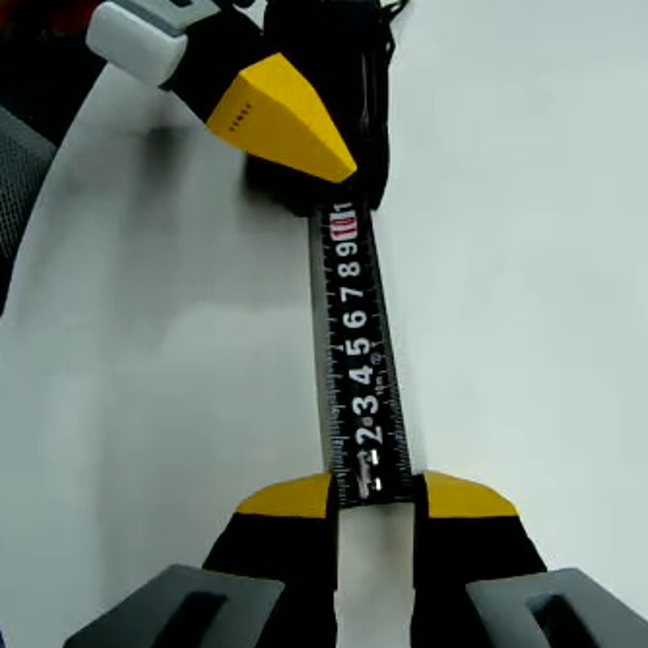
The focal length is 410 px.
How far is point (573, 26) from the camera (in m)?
0.262
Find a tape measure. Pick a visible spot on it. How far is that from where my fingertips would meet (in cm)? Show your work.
Where the fingertips would meet: pixel (389, 460), depth ≈ 12.5 cm
Tape measure: pixel (369, 460), depth ≈ 10.9 cm
Forward = object depth − fingertip depth = 10.9 − 12.5 = -1.6 cm
Right of the fingertips ≈ -0.6 cm
Down from the fingertips ≈ -0.8 cm
Distance = √(forward² + right² + down²) = √((-1.6)² + (-0.6)² + (-0.8)²) = 1.9 cm
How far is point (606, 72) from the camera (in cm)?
23.0
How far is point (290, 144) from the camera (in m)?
0.129
